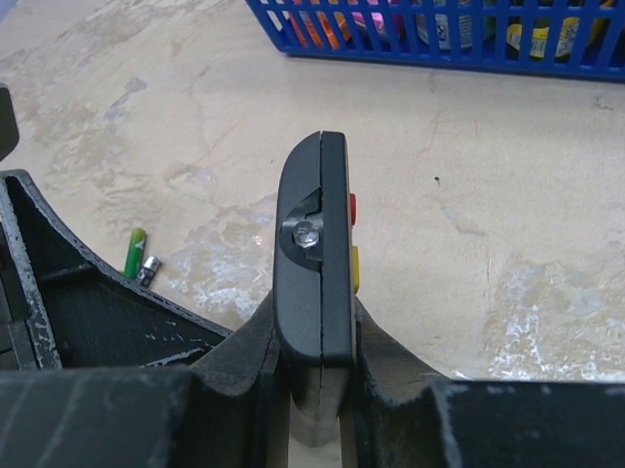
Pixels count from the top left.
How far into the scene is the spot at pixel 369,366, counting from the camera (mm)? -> 81
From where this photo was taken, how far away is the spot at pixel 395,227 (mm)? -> 274
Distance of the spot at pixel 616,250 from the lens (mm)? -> 225
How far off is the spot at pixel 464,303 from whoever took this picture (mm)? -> 237
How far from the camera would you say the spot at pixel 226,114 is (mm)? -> 382
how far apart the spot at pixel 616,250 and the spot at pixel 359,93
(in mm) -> 208
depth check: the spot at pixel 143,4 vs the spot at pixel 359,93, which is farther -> spot at pixel 143,4
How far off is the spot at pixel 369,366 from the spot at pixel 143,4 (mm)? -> 589
